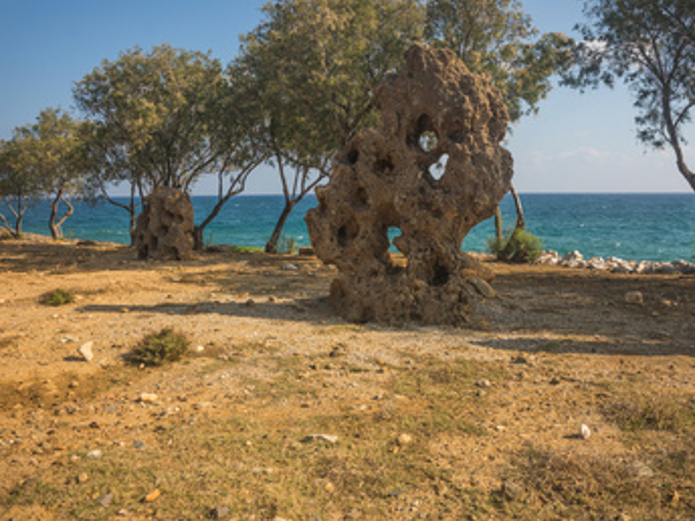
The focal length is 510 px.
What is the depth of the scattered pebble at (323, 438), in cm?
513.7
